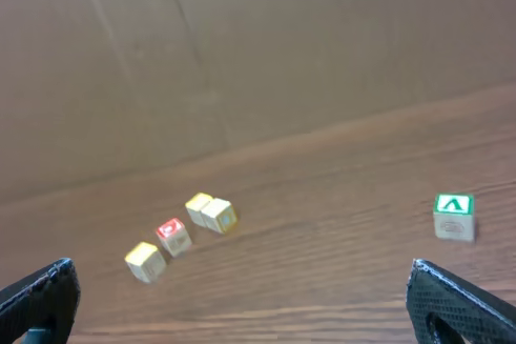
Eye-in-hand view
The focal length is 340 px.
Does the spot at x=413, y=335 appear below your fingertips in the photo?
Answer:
Yes.
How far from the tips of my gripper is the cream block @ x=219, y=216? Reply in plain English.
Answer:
About 334 mm.
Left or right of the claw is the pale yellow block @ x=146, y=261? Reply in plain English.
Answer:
My answer: left.
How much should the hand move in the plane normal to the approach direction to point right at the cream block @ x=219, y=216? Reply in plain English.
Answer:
It's 29 mm left and 177 mm down.
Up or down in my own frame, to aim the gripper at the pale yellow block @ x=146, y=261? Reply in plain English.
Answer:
You'd move down.
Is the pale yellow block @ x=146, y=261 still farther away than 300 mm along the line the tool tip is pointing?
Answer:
no
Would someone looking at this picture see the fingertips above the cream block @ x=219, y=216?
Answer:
No.
